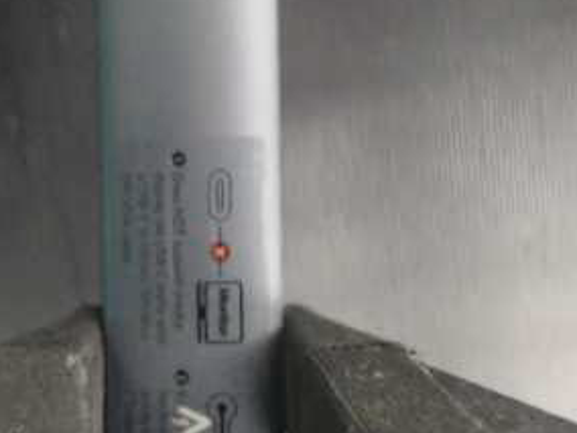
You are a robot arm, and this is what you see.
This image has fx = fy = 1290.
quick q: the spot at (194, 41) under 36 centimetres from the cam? yes
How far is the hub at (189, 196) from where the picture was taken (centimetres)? Maybe 14.9 centimetres.
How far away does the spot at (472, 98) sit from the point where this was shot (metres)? The spot at (472, 98) sits about 0.232 metres away.
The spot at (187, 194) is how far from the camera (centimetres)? It's about 14.9 centimetres away.
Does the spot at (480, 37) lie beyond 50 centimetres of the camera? no
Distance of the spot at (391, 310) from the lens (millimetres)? Depth: 234 millimetres.
